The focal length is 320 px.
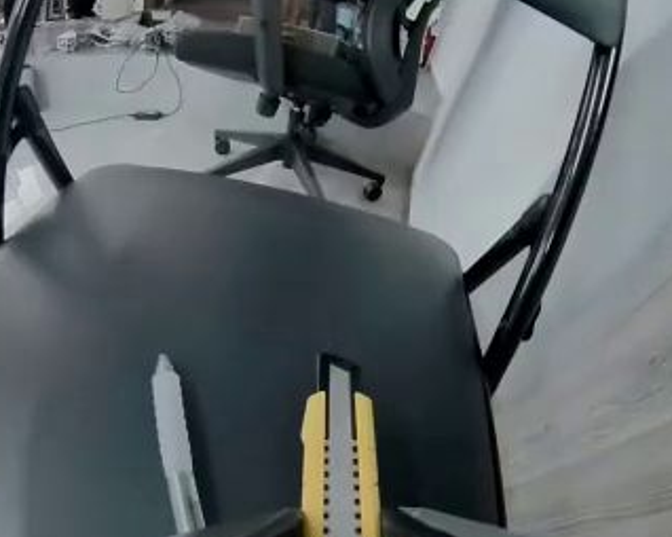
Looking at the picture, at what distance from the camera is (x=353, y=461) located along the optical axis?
0.097 meters

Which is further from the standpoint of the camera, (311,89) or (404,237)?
(311,89)

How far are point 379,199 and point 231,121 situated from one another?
0.695m

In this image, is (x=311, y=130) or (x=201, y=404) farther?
(x=311, y=130)

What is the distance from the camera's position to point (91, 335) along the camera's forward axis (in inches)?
6.08

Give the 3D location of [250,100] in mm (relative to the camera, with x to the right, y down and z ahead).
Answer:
(-332, -682, 1254)

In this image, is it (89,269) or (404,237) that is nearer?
(89,269)

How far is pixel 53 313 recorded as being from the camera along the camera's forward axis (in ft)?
0.516

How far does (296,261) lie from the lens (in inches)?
9.58

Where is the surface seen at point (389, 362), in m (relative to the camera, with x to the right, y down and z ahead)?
(0.035, 0.059, 0.194)

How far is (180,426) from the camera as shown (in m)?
0.129

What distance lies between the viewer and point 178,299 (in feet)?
0.621

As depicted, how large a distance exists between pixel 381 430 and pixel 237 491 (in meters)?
0.083

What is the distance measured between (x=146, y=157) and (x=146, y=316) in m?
1.179

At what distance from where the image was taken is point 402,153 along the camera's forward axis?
51.56 inches

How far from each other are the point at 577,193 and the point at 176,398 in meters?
0.277

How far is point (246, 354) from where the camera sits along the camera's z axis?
0.567 feet

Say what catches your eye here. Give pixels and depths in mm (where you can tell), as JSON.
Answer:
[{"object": "office chair", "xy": [326, 39]}, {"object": "white pen", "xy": [174, 440], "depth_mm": 122}]
